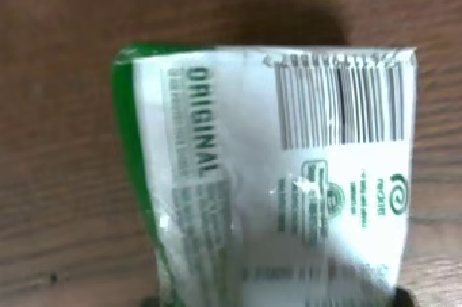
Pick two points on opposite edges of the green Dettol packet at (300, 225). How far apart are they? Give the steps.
Actual size ≈ 4.6 cm
Edge pixels: (148, 224), (407, 227)
Apparent size = √((407 - 148)² + (227 - 224)²) = 259 px
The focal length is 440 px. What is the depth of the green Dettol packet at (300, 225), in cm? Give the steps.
Distance from the camera = focal length × actual size / apparent size = 440 × 4.6 / 259 = 7.8 cm
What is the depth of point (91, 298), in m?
0.115
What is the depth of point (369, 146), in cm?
7.5
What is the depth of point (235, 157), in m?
0.074
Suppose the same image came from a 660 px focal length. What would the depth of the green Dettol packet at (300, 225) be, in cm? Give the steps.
Distance from the camera = focal length × actual size / apparent size = 660 × 4.6 / 259 = 11.7 cm
